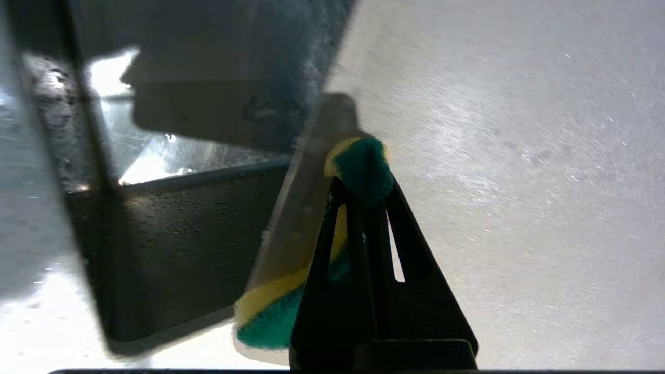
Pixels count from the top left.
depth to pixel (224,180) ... 406 mm
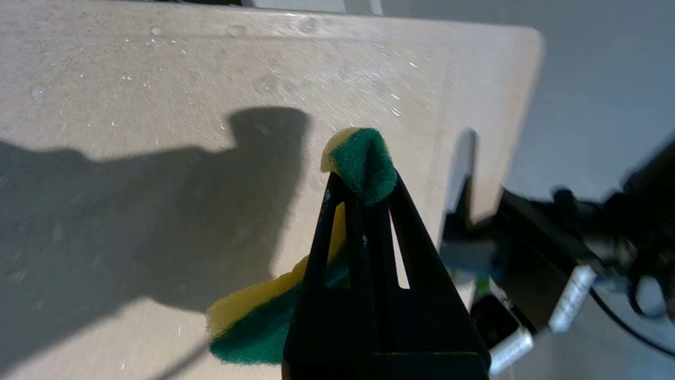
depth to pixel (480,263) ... 252 mm
